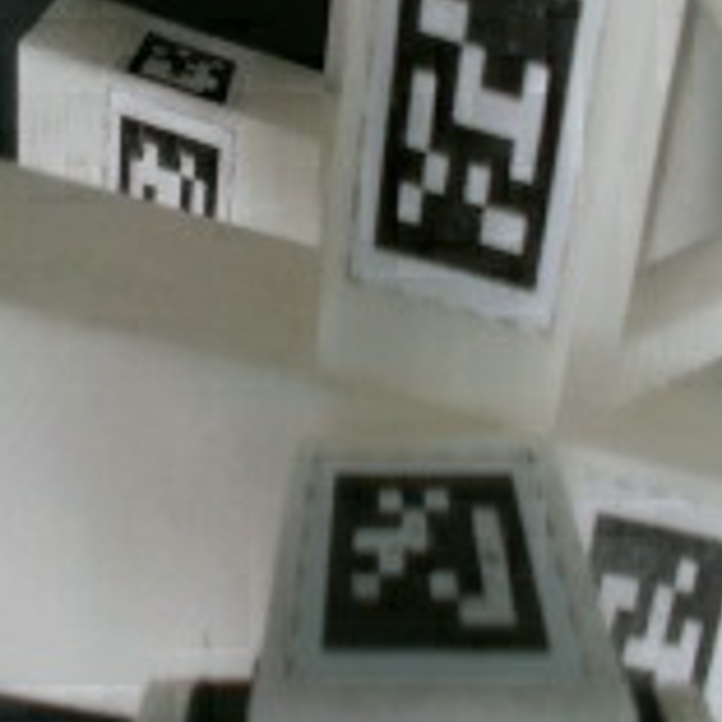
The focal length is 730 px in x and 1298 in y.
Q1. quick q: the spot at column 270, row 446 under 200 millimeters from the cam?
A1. yes

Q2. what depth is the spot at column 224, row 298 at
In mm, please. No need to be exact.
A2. approx. 104 millimeters

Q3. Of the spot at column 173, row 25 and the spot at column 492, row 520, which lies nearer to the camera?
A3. the spot at column 492, row 520

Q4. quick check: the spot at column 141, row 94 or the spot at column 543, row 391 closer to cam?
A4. the spot at column 543, row 391

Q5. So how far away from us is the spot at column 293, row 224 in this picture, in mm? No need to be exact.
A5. approx. 174 millimeters

